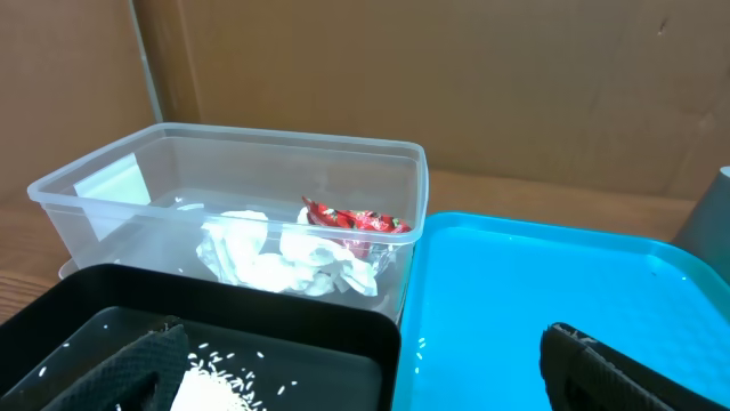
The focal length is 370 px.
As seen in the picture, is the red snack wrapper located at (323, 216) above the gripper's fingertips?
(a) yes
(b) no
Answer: (a)
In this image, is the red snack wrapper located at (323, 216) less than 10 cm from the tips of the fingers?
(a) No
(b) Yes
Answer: (a)
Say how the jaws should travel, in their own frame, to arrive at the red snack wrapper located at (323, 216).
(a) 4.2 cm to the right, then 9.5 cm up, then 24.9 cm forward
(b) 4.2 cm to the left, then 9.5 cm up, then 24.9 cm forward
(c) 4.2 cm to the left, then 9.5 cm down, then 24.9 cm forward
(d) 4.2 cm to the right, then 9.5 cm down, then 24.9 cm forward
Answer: (c)
